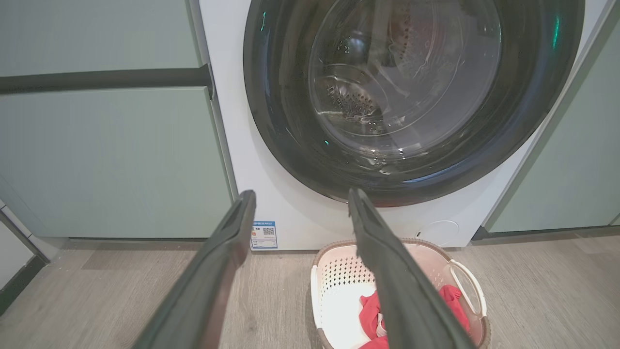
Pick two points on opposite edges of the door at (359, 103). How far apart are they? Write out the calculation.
True size ≈ 47.2 cm
Endpoints: (249, 103), (550, 103)
Size in pixels = 550 − 249 = 301 px
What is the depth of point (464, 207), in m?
0.560
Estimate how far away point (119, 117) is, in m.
0.415
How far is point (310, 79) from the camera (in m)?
0.396
